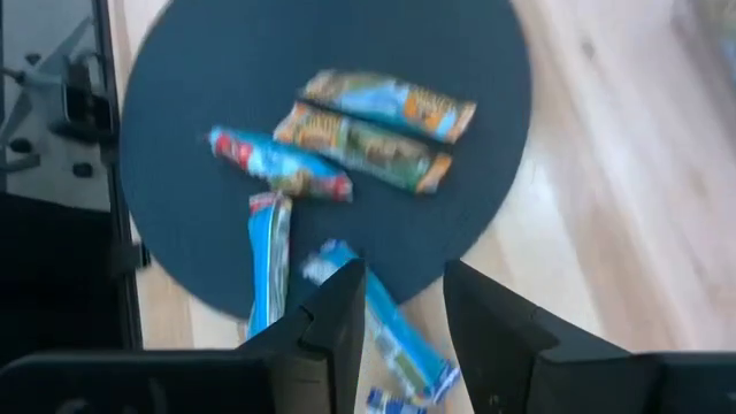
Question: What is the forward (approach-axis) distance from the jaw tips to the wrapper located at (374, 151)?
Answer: 181 millimetres

